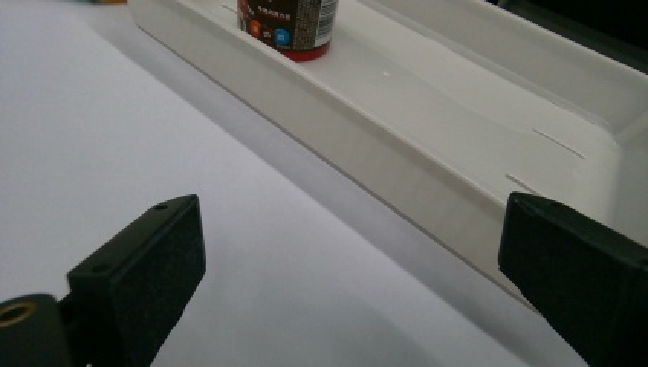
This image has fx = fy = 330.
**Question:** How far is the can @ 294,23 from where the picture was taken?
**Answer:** 7.8 inches

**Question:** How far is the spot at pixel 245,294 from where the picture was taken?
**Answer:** 4.8 inches

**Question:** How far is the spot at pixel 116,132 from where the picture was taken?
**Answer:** 6.2 inches

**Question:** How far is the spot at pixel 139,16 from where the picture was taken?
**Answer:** 8.0 inches

